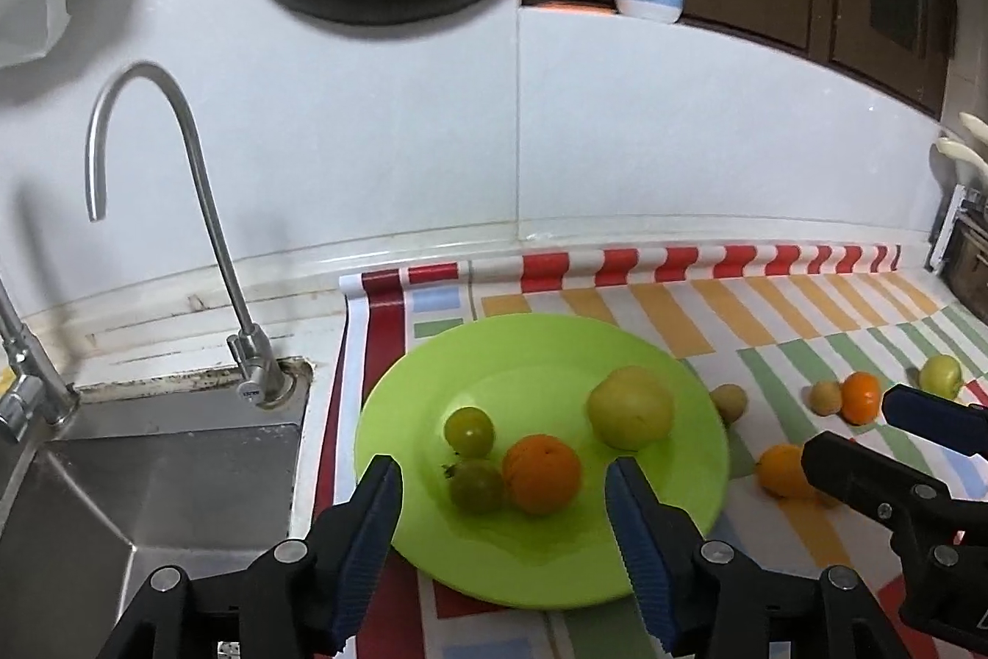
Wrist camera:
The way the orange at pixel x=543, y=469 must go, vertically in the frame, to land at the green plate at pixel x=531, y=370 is up.
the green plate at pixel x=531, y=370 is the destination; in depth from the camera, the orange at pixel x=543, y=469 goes farther
